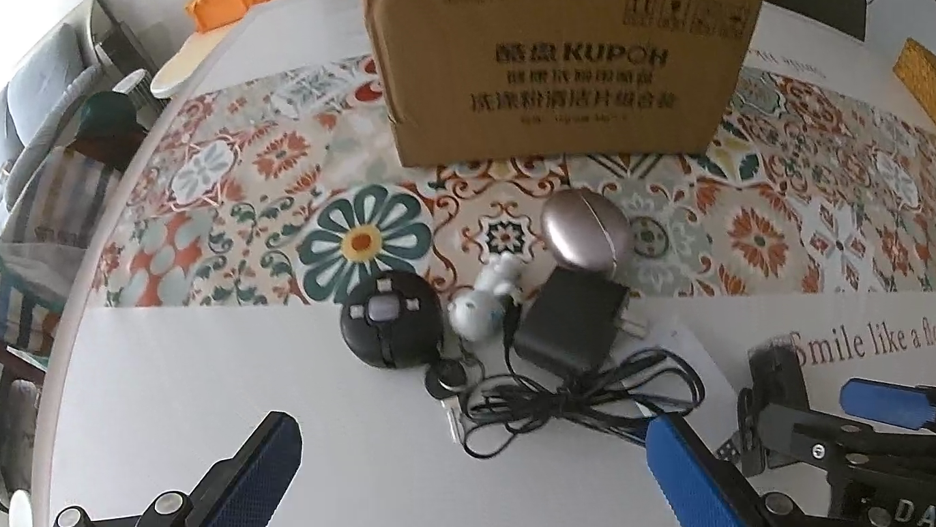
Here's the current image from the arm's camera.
Quick one: is the charger seen at column 572, row 325 under 8cm wide? Yes.
How far does the pink case seen at column 586, row 230 lie from the point of view of this shot? Roughly 22.2cm.
What's the distance to the white figurine seen at column 487, row 300 from the camera position? Roughly 21.2cm.
Next, the distance between the black ball seen at column 391, row 319 and the pink case seen at column 586, row 230. Roughly 11.4cm.
Let me check the distance from the open box seen at column 557, row 51 to the patterned runner seen at column 240, row 188. Roughly 26.4cm.
